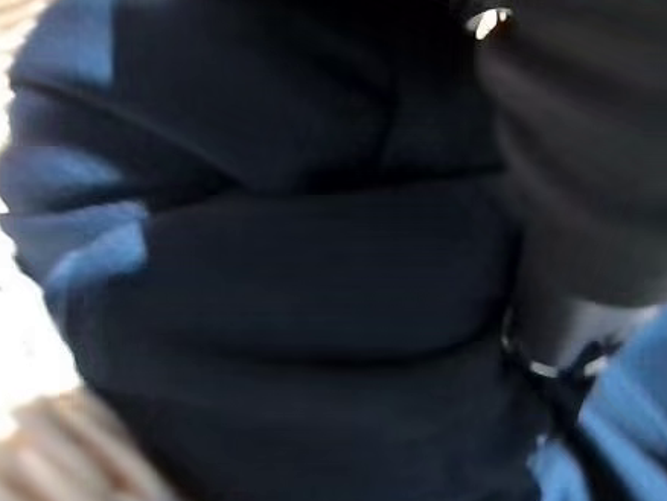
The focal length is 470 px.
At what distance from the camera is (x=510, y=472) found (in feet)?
0.334

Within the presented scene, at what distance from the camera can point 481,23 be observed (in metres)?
0.081

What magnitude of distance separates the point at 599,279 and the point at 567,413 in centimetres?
4.7

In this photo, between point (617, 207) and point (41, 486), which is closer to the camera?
point (617, 207)

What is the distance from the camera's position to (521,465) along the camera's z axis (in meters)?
0.102

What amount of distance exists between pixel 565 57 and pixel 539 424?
8.1 centimetres

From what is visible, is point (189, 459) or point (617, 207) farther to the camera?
point (189, 459)

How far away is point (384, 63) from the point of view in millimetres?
91

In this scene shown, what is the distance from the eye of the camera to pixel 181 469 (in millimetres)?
124

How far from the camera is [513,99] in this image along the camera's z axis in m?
0.067

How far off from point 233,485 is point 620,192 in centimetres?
10.8

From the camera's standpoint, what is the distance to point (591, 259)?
0.251 feet

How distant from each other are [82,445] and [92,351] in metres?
0.025

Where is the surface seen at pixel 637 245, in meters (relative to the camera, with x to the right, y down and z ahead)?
(0.046, -0.001, 0.070)

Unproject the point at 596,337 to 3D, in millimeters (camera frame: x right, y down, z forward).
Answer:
(52, 17, 91)

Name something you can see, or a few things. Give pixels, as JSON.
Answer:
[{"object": "blue folds", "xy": [261, 315]}]

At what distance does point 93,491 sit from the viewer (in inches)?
4.37

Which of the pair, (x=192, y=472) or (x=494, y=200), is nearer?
(x=494, y=200)
